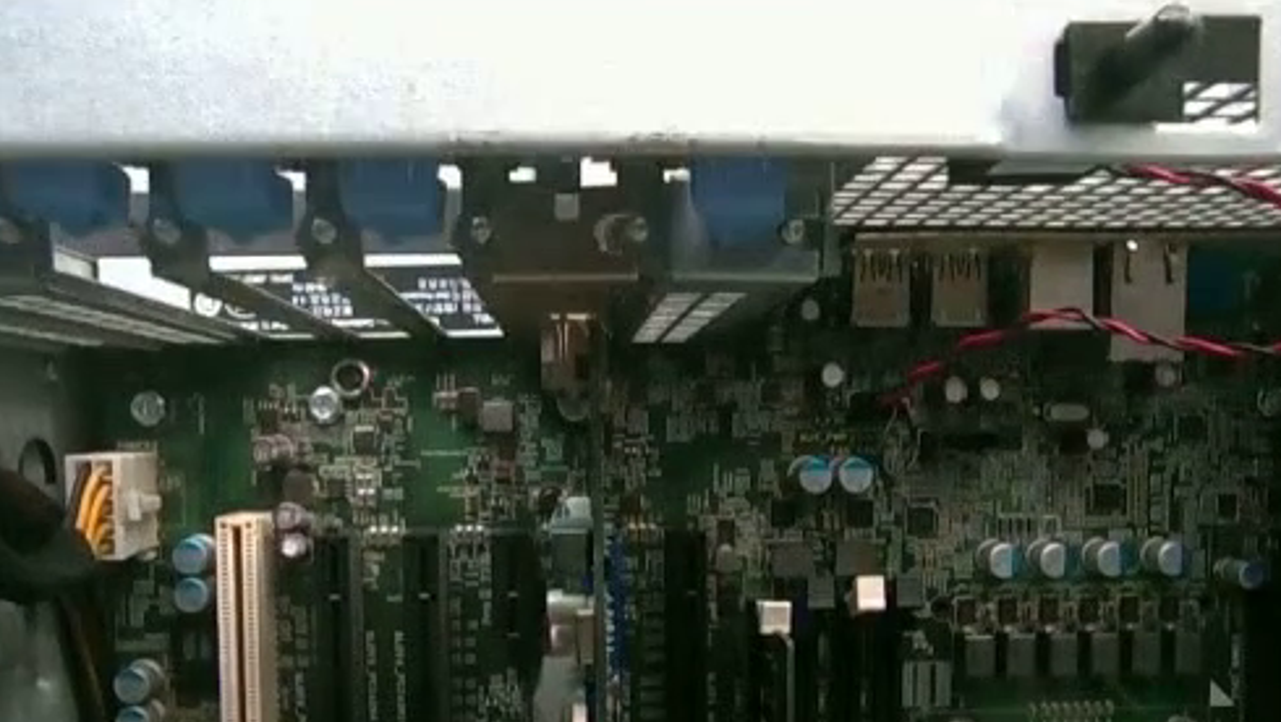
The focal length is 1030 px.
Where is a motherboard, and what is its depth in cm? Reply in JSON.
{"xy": [769, 595], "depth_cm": 24.8}
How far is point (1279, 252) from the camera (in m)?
0.236
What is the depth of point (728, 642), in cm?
24.7
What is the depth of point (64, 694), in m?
0.234
